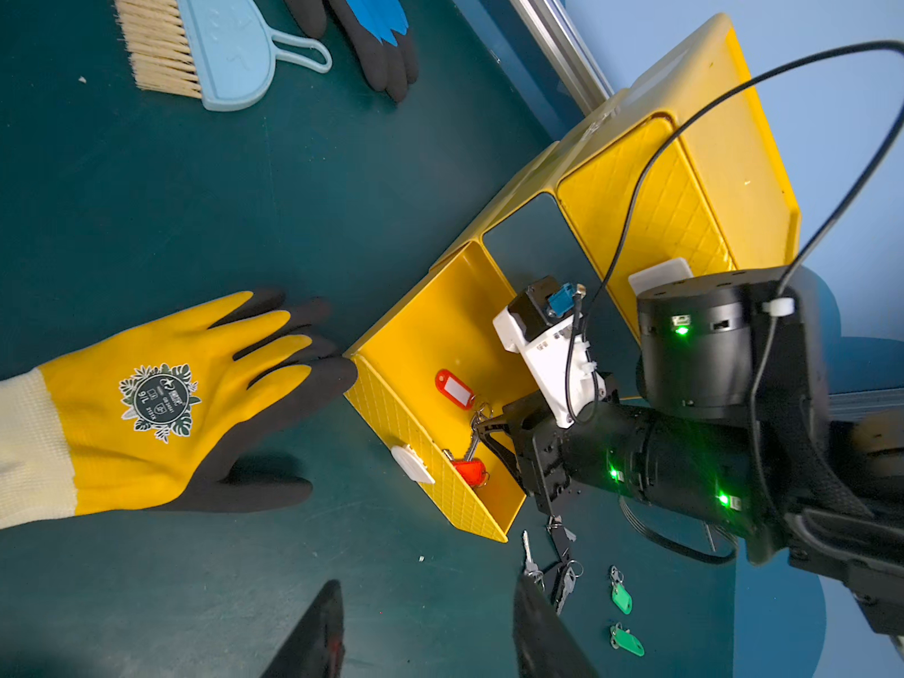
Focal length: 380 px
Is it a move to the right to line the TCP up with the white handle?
No

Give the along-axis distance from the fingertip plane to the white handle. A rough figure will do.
Approx. 33 centimetres.

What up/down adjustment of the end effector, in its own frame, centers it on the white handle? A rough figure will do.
17 centimetres up.

